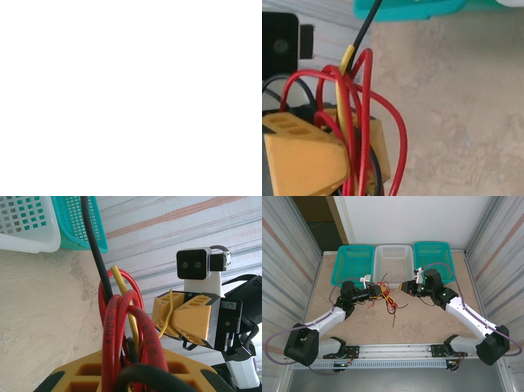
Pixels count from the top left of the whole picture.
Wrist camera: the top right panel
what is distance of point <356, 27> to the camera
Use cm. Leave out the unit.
78
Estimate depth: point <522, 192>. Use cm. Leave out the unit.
36
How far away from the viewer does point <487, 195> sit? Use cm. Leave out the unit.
40
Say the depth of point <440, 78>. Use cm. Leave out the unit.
50
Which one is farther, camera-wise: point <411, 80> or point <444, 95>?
point <411, 80>
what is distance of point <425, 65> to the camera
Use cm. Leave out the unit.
54
